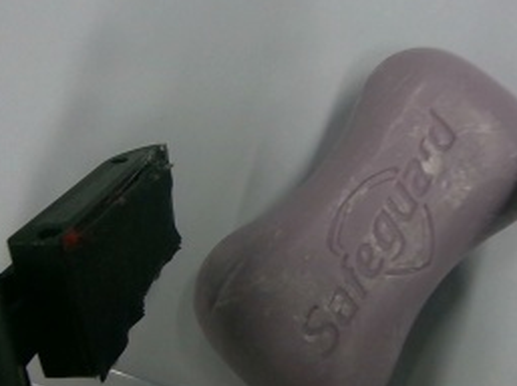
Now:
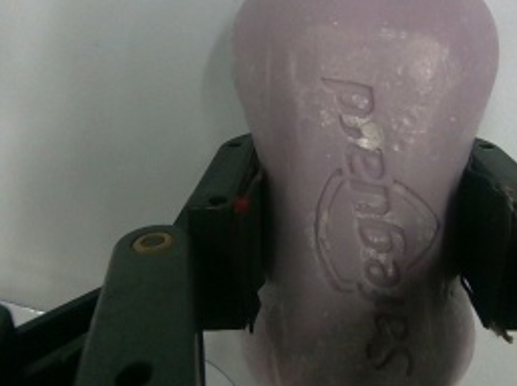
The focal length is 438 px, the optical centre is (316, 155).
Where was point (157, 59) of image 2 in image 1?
[207, 129]
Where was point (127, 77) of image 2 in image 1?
[182, 144]
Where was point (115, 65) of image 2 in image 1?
[174, 134]
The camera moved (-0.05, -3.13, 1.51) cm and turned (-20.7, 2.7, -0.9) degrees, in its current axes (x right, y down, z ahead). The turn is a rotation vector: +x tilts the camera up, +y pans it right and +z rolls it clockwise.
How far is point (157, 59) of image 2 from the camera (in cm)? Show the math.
In image 1: (207, 129)
Lens distortion: small
Without the rotation = (207, 129) rotated by (20.7, -2.7, 0.9) degrees = (175, -45)
Disparity in y = -45 - 59 = -104 px
Pixels from centre = -45 - 155 = -200 px
Depth = (focal length × move down - pixels from centre × move ahead) / disparity = (438 × (-3.13) - (-200) × 1.51) / (-104) = (-1370.94 - (-302)) / (-104) = -1068.94 / (-104) = 10.3 cm
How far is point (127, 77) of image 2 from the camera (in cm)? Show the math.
In image 1: (182, 144)
Lens distortion: small
Without the rotation = (182, 144) rotated by (20.7, -2.7, 0.9) degrees = (148, -27)
Disparity in y = -27 - 77 = -104 px
Pixels from centre = -27 - 155 = -182 px
Depth = (focal length × move down - pixels from centre × move ahead) / disparity = (438 × (-3.13) - (-182) × 1.51) / (-104) = (-1370.94 - (-274.82)) / (-104) = -1096.12 / (-104) = 10.5 cm
